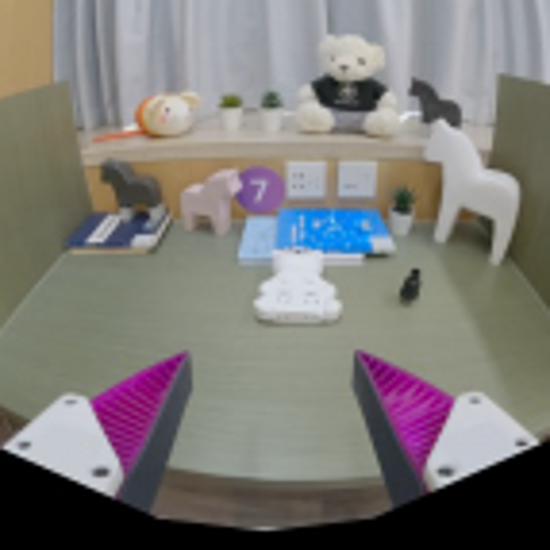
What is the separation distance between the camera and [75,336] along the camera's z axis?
1.597ft

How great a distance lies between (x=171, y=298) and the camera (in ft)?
1.886

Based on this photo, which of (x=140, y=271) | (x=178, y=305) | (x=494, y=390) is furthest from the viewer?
(x=140, y=271)

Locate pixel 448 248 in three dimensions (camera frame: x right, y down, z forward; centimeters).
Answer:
(38.0, -4.8, 67.0)

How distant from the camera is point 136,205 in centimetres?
76.8

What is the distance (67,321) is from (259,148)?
1.736 ft

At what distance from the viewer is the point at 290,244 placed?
65.6 cm

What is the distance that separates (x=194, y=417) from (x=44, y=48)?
4.091 ft

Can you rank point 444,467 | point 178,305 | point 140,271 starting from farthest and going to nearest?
point 140,271
point 178,305
point 444,467

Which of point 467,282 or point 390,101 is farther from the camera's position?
point 390,101

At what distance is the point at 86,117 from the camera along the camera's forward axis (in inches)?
40.23

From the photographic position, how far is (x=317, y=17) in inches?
31.38

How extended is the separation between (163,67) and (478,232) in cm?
107.4

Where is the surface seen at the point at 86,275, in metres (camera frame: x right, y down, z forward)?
(-0.393, 0.012, 0.628)

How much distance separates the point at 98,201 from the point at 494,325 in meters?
0.945

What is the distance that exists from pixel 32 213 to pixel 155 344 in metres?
0.408

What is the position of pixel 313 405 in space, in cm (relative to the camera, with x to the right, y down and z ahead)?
(4.8, 16.6, 40.1)

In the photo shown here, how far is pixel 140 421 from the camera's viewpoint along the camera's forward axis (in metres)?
0.103

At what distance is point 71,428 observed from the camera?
0.083 meters

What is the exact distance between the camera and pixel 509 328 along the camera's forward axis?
1.510 feet

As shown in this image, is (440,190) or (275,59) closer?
(440,190)

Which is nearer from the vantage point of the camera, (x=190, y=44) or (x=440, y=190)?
(x=440, y=190)

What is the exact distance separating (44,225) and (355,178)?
70.9 cm
